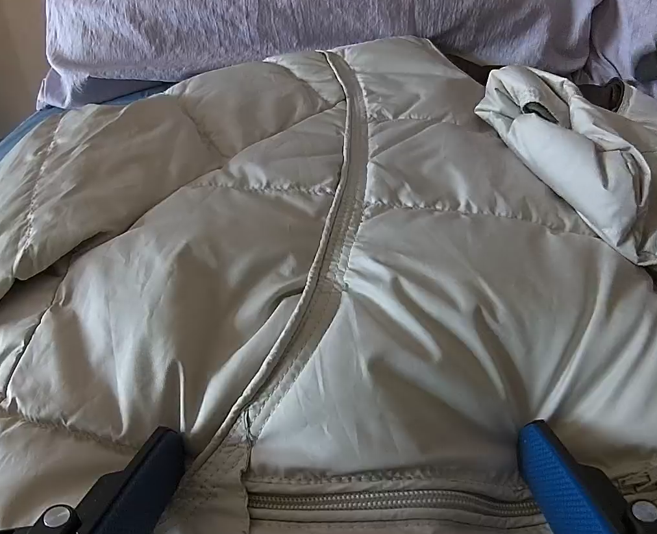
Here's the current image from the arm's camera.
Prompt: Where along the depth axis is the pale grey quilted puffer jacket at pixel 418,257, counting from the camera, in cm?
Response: In this image, the depth of the pale grey quilted puffer jacket at pixel 418,257 is roughly 11.8 cm.

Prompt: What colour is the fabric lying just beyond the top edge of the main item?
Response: Pale purple

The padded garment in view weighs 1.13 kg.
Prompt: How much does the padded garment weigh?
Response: The padded garment weighs 1.13 kg.

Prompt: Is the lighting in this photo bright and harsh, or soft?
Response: The lighting is soft, with gentle shading across the folds.

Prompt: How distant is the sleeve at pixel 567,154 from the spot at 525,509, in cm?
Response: Going straight from the spot at 525,509 to the sleeve at pixel 567,154 covers 13.8 cm.

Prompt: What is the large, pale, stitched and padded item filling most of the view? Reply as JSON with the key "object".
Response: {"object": "puffer jacket"}

